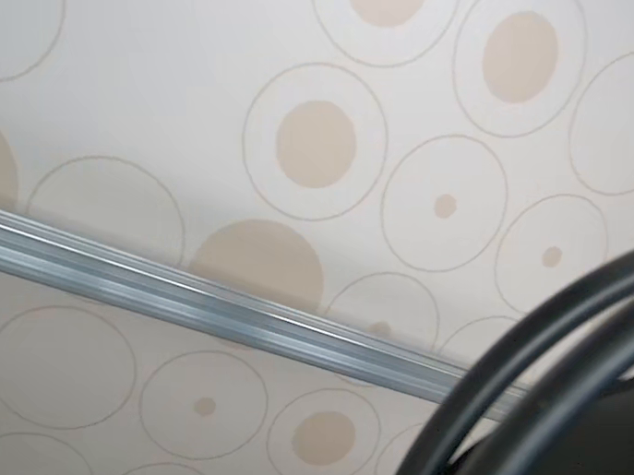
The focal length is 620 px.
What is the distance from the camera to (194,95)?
0.429m

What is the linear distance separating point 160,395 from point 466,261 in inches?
10.64

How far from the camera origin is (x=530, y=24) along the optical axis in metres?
0.450

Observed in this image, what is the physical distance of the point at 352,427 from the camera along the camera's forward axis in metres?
0.546

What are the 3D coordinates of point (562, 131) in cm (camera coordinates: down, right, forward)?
(-7.4, 19.2, 48.2)

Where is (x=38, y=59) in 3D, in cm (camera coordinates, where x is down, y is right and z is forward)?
(-9.9, -16.9, 40.8)

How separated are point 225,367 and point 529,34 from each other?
0.329 m

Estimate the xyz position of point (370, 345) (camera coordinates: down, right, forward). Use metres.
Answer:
(0.083, 0.045, 0.489)

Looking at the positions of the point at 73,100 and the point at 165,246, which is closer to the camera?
the point at 73,100

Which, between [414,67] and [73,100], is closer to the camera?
[73,100]

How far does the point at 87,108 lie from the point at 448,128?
0.248m

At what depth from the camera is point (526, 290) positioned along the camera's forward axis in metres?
0.525

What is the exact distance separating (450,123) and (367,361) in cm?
18.2

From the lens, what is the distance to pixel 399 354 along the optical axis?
0.497 m

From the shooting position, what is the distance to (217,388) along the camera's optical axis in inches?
20.07

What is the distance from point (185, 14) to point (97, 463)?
0.338 m

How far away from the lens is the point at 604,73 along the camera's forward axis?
47.1 centimetres

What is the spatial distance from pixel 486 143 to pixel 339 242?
0.433 ft

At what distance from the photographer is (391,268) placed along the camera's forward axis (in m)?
0.496

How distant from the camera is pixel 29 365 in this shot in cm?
47.4
